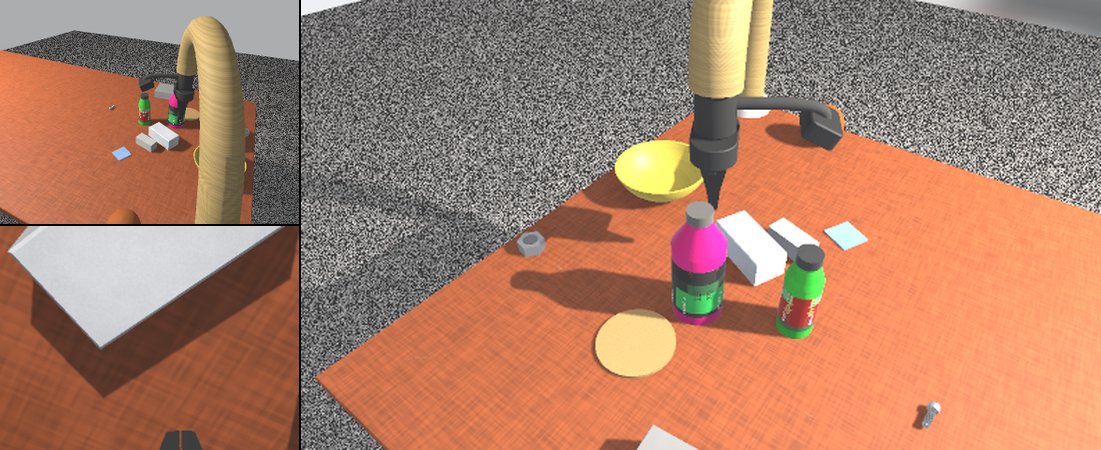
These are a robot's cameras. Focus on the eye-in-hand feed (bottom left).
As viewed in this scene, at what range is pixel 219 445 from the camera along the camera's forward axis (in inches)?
10.71

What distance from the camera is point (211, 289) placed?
228 millimetres

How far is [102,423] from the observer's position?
0.27 m

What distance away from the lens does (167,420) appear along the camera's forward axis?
26.6 cm

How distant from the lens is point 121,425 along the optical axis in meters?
0.27

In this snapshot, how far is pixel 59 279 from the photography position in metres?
0.18

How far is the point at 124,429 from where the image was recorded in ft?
0.89

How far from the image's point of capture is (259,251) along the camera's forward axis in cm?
21.8

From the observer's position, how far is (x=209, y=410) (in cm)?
26.1
